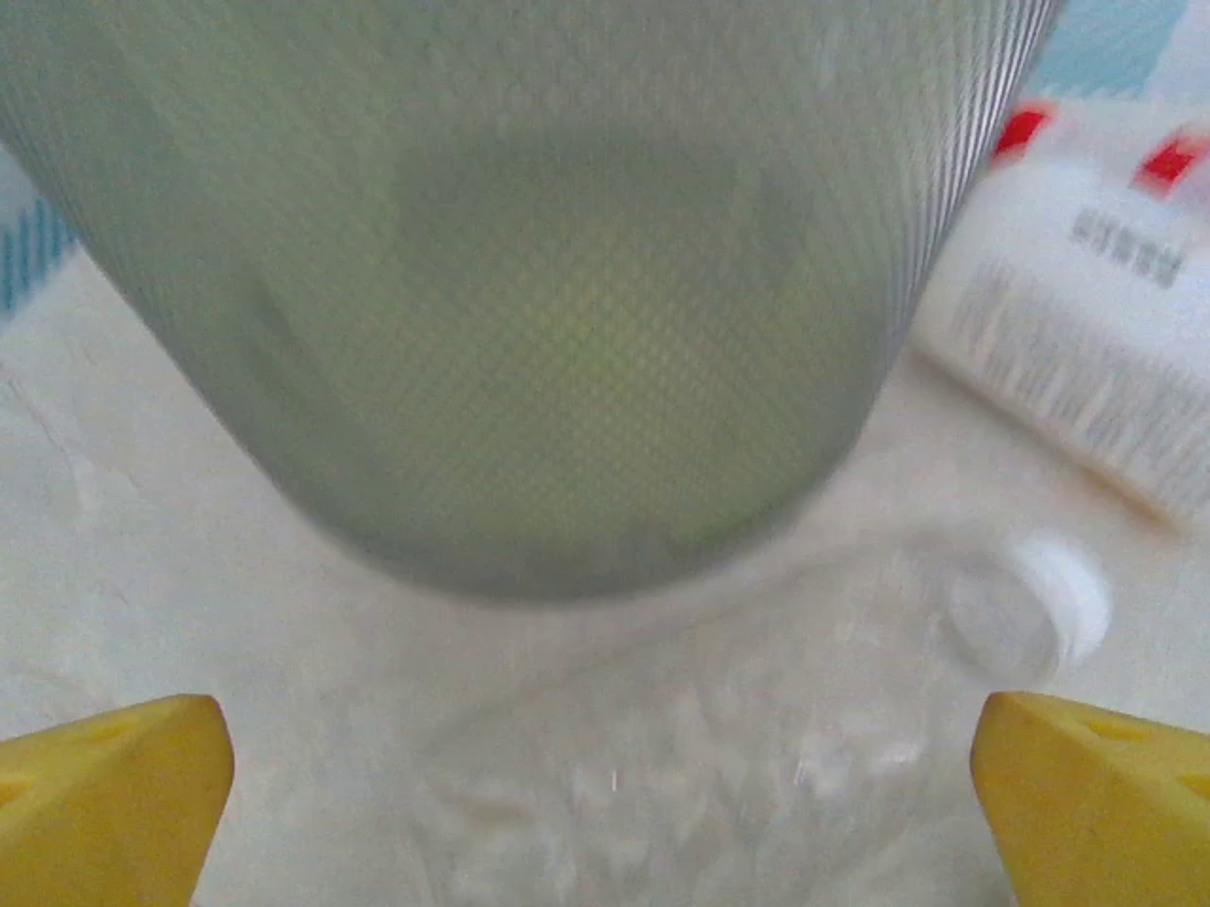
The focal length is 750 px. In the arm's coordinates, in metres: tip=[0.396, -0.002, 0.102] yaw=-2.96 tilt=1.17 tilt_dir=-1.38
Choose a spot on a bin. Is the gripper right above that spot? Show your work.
Bin: at (549, 284)
Spot straight below the gripper: (603, 883)
Error right in the picture: about -0.007 m
Error up in the picture: about 0.057 m
Picture right, in the arm's axes = (cos(yaw), sin(yaw)) = (cos(-2.96), sin(-2.96)) = (-0.984, -0.181)
Picture up, in the arm's axes = (-sin(yaw), cos(yaw)) = (0.181, -0.984)
Move = error right * picture right + error up * picture up = -0.007 * (-0.984, -0.181) + 0.057 * (0.181, -0.984) = (0.017, -0.055) m
Goal = tip + move = (0.396, -0.002) + (0.017, -0.055) = (0.413, -0.057) m
Length of the move = sqrt(0.017^2 + (-0.055)^2) = 0.058 m
Lined up (within 0.02 m)? 0.058 >= 0.02, so no
